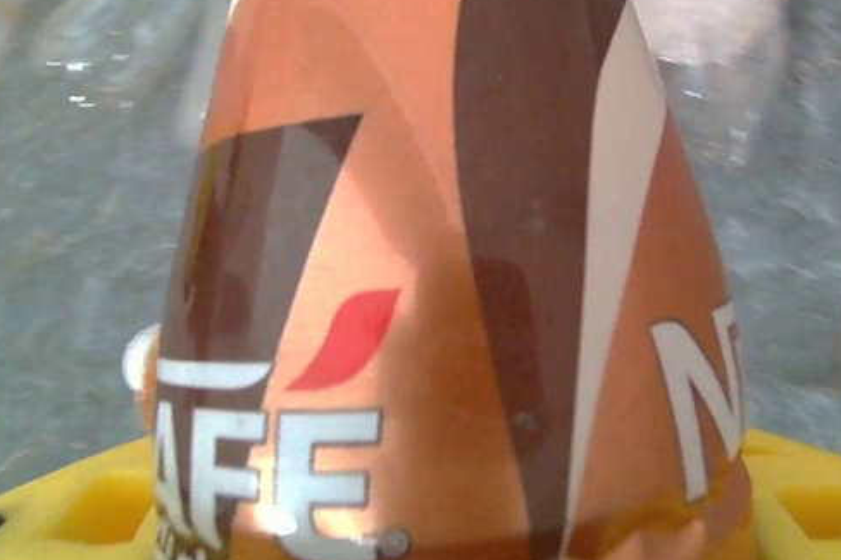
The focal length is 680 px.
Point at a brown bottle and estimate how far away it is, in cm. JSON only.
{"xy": [440, 212], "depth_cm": 4.9}
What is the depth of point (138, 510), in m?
0.065
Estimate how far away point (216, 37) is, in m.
0.378
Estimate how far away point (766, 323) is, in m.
0.187
